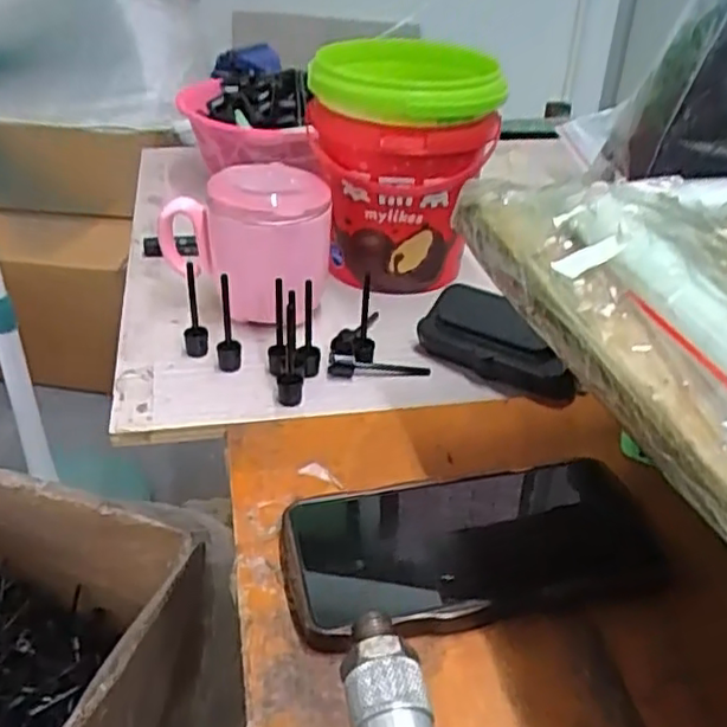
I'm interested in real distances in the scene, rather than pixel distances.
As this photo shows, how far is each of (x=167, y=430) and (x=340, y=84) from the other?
24.3 centimetres

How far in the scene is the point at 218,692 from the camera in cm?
69.3

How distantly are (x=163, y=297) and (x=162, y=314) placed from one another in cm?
2.2

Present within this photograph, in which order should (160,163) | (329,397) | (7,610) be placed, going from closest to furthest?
(329,397) → (160,163) → (7,610)

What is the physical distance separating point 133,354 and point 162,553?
0.334m

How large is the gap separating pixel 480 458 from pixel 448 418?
0.035 metres

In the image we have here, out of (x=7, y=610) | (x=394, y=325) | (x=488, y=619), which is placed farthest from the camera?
(x=7, y=610)

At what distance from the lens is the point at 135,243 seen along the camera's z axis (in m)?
0.607

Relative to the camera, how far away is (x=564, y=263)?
28.1 cm

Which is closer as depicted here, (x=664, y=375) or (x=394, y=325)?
(x=664, y=375)

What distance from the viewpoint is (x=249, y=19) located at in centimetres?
146.0

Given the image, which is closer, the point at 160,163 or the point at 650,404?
the point at 650,404

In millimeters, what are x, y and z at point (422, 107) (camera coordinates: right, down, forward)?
(36, -159, 474)

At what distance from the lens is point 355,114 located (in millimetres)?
489

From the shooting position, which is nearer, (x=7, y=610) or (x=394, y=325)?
(x=394, y=325)

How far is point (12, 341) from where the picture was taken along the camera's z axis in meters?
1.131

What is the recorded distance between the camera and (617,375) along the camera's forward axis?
0.772 feet

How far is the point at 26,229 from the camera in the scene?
163.5 cm

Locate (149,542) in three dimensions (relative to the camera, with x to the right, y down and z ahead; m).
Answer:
(-0.207, 0.174, 0.739)

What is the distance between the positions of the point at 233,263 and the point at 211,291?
0.102ft

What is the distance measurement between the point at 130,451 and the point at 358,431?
3.118 feet

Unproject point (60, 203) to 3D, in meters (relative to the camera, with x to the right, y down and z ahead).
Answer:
(-0.613, -0.325, 1.546)

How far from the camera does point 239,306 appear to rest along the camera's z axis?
1.940 feet
